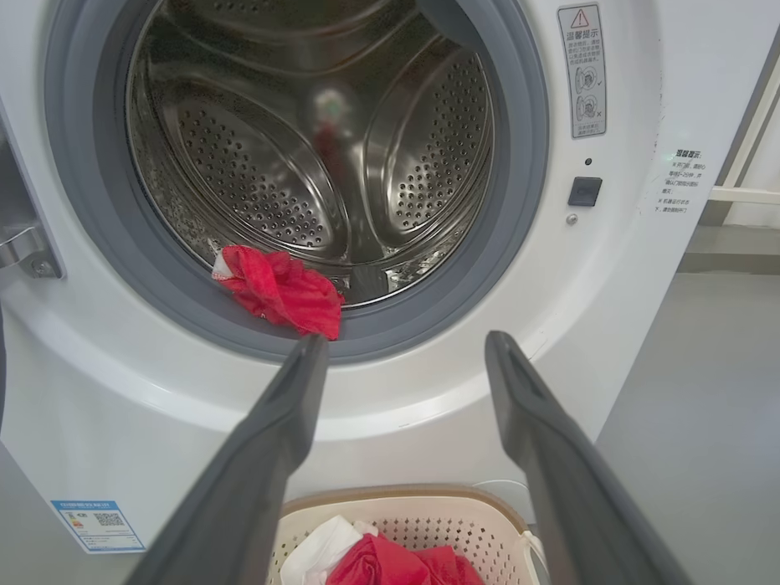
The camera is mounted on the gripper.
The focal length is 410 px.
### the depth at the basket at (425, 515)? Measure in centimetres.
Its depth is about 46.5 centimetres.

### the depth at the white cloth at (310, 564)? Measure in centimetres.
Its depth is about 40.9 centimetres.

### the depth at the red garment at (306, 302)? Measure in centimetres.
Its depth is about 37.4 centimetres.

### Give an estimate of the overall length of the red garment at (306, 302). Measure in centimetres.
Roughly 11.0 centimetres at its longest.

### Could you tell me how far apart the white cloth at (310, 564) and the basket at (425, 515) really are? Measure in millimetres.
Somewhere around 134 millimetres.

